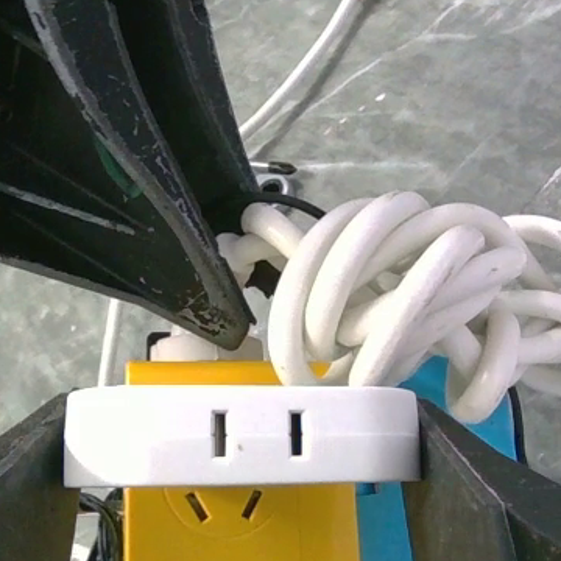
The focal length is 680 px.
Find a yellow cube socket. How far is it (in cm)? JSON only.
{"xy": [237, 535], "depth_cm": 13.9}
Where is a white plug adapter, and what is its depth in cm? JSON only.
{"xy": [245, 438], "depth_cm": 11.0}
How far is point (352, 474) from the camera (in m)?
0.112
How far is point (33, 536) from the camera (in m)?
0.106
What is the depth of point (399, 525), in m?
0.171
